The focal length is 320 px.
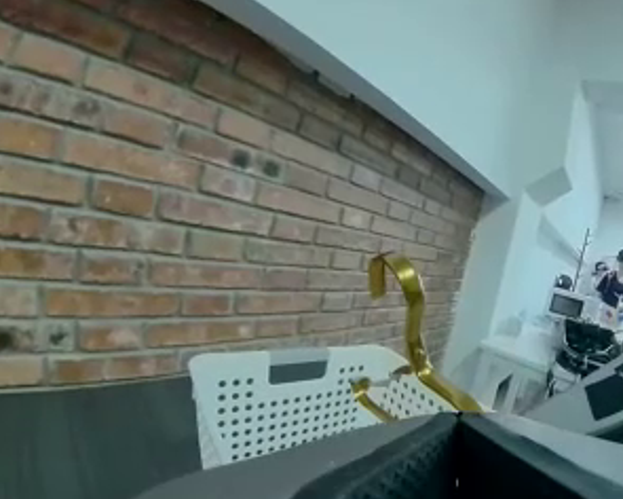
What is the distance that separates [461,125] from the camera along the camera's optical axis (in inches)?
35.17

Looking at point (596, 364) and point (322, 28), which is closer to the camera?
point (322, 28)

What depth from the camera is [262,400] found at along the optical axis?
0.37 meters

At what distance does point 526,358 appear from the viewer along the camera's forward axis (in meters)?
1.06

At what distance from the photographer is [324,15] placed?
54.2cm

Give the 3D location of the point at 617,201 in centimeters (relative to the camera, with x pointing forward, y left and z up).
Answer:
(390.5, -534.9, 96.0)

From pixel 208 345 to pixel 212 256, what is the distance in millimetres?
189

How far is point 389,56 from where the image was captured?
2.146ft

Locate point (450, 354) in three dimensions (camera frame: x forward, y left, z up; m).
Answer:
(1.422, -0.651, -0.528)

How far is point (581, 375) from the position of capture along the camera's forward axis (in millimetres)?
826

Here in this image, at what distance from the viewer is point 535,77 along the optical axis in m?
1.19

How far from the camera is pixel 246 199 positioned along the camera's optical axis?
70.8 centimetres

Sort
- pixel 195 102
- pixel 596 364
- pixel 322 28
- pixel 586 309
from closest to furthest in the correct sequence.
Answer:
pixel 322 28 < pixel 195 102 < pixel 596 364 < pixel 586 309

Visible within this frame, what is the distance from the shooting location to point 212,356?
34.4cm

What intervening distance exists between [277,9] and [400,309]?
0.97m

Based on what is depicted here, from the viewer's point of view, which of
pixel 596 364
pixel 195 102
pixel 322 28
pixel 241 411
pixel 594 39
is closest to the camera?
pixel 241 411

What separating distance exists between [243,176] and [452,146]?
2.004ft

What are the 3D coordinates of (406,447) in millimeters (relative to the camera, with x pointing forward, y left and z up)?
(80, -23, -56)

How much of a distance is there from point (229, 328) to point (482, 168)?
98.0 centimetres

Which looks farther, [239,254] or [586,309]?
[586,309]

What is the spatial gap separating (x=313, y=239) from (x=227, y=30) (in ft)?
1.62

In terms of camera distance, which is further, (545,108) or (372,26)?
(545,108)

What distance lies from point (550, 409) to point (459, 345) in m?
1.46
